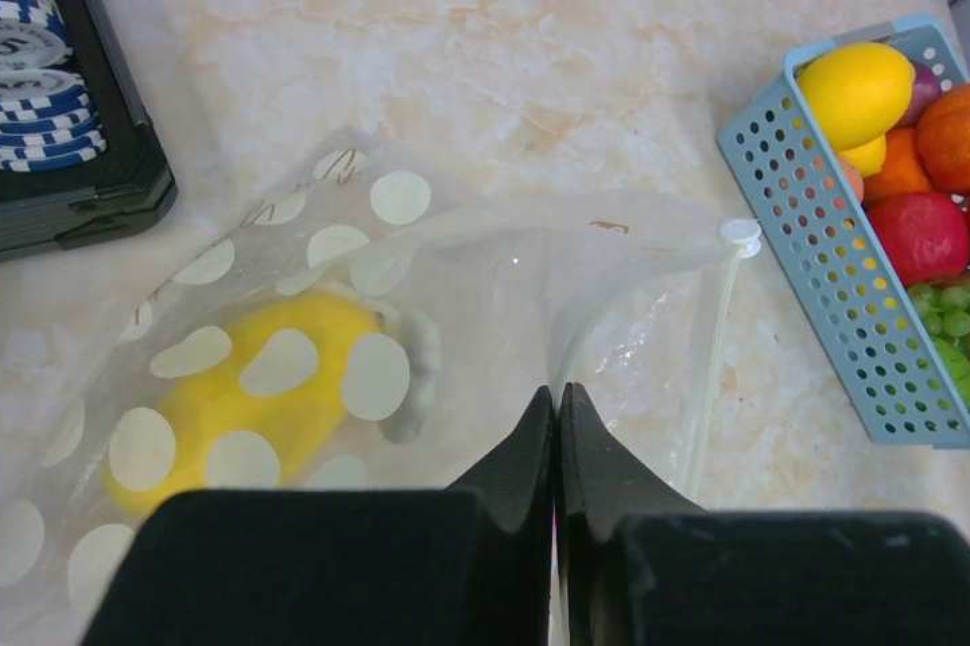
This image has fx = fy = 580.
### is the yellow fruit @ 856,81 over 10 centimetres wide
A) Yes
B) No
B) No

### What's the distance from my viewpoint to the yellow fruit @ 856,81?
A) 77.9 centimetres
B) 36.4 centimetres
B) 36.4 centimetres

